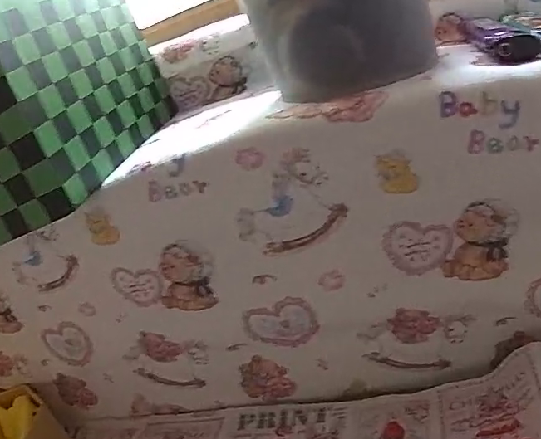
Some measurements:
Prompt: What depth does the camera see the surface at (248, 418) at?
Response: 263 mm.

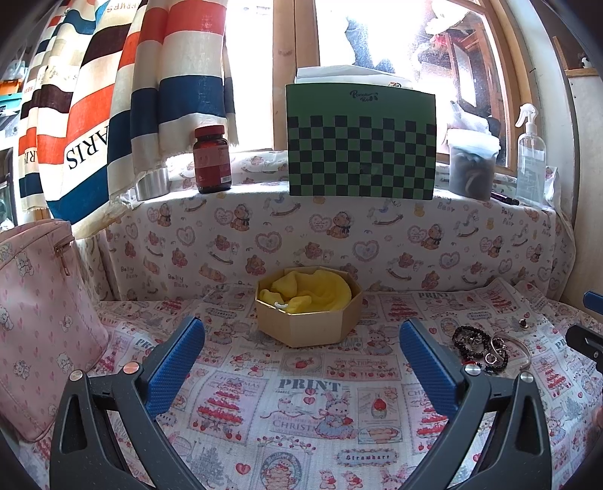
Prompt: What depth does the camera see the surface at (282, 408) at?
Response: 152 mm.

